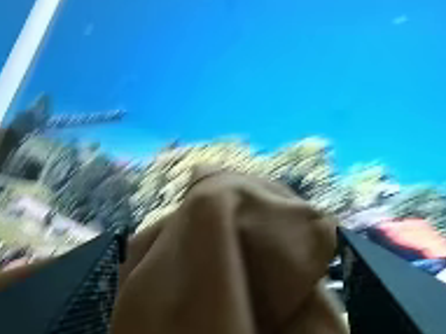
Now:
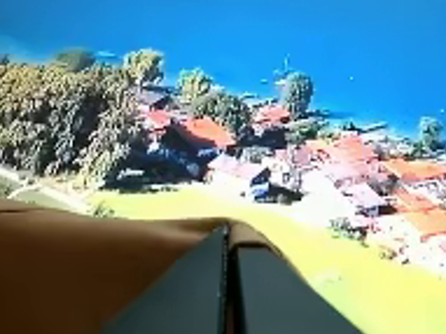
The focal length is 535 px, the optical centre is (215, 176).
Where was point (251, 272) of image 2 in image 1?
on the gripper
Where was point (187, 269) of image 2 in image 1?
on the gripper
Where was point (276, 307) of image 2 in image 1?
on the gripper
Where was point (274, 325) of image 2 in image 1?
on the gripper
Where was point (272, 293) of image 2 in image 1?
on the gripper
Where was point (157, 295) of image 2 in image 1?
on the gripper
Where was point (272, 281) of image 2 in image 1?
on the gripper
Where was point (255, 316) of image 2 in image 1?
on the gripper
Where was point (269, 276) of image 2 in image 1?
on the gripper
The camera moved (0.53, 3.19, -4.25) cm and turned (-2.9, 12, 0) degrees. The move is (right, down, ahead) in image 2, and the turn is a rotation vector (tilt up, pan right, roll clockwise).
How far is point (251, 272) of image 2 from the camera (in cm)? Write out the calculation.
Match in image 1: it moves with the camera, so can't triangulate
Depth by eye ≈ 13.1 cm
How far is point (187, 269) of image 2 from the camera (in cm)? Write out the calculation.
Match in image 1: it moves with the camera, so can't triangulate
Depth by eye ≈ 13.0 cm
